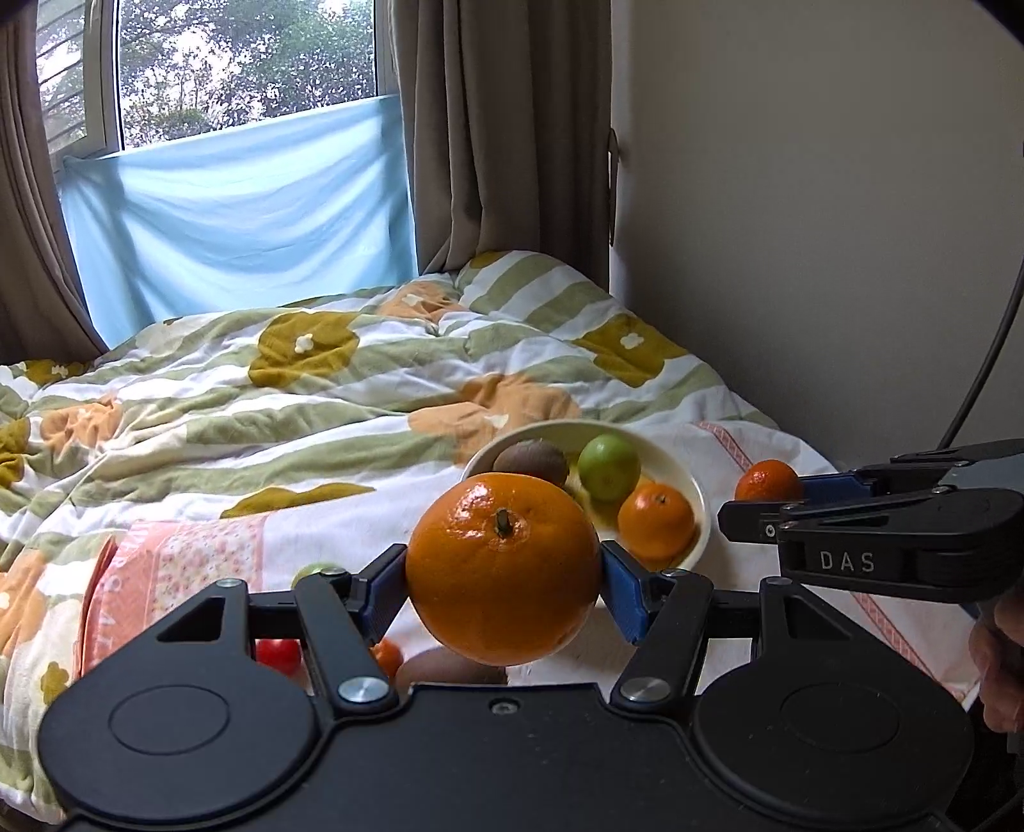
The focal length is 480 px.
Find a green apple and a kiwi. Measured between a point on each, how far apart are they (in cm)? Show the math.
Green apple: at (609, 463), depth ~ 37.2 cm
Kiwi: at (535, 457), depth ~ 38.6 cm
Difference in the image plane ~ 5.8 cm
Depth difference = 38.6 - 37.2 = 1.4 cm
Distance = sqrt(difference in the image plane**2 + depth difference**2) = sqrt(5.8**2 + 1.4**2) = 6.0 cm
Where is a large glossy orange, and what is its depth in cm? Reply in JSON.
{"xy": [503, 561], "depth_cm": 11.9}
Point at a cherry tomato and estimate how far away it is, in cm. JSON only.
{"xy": [282, 654], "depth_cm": 26.7}
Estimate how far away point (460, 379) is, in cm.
86.8
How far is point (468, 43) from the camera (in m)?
0.88
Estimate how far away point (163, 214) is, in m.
1.07
